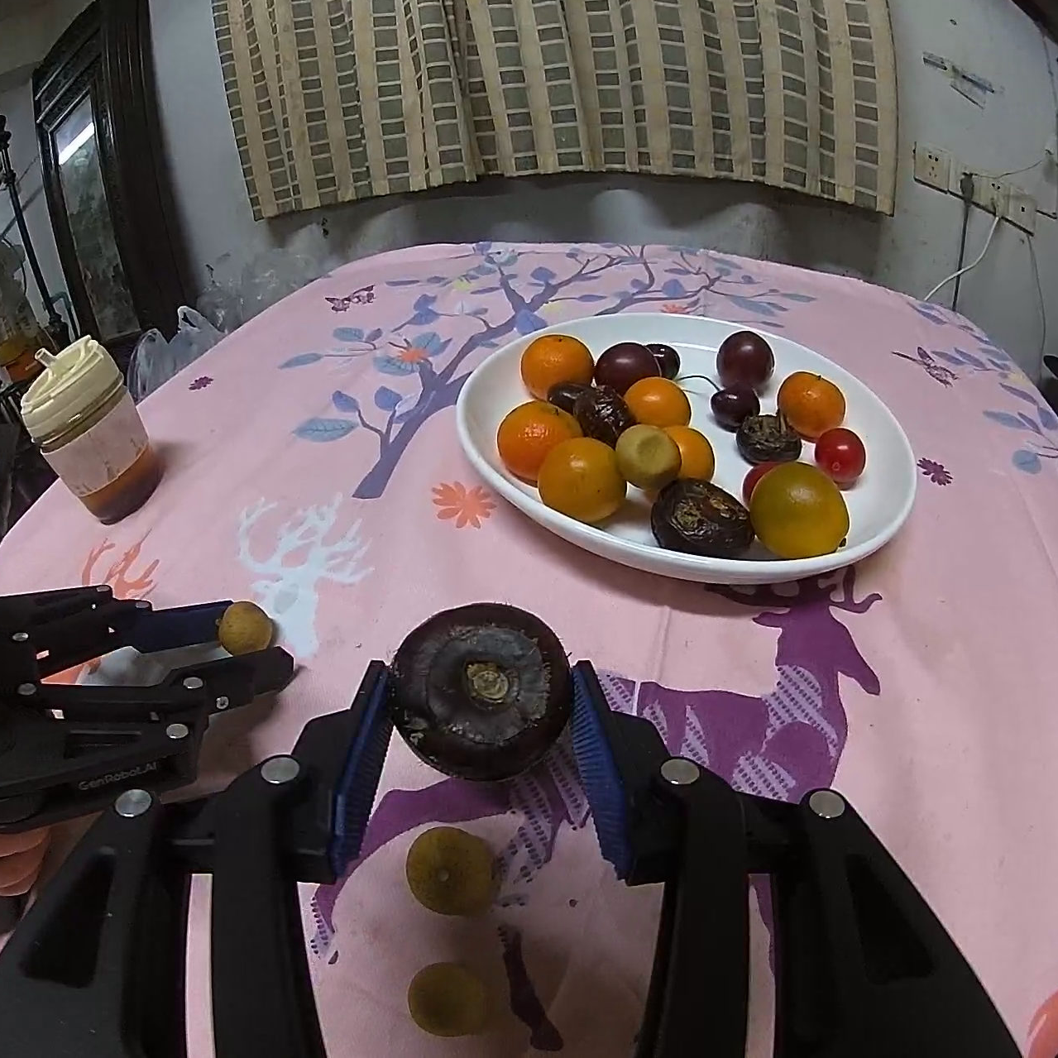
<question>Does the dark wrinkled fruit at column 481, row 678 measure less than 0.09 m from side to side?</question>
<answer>Yes</answer>
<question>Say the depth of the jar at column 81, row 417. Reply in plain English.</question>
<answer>From the viewpoint of this photo, the jar at column 81, row 417 is 0.246 m away.</answer>
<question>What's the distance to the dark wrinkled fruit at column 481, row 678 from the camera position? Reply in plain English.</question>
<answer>The camera is separated from the dark wrinkled fruit at column 481, row 678 by 0.111 m.</answer>
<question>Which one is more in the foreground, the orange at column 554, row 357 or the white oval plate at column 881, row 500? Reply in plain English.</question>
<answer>Weighing the orange at column 554, row 357 against the white oval plate at column 881, row 500 for camera distance, the nearer is the white oval plate.</answer>
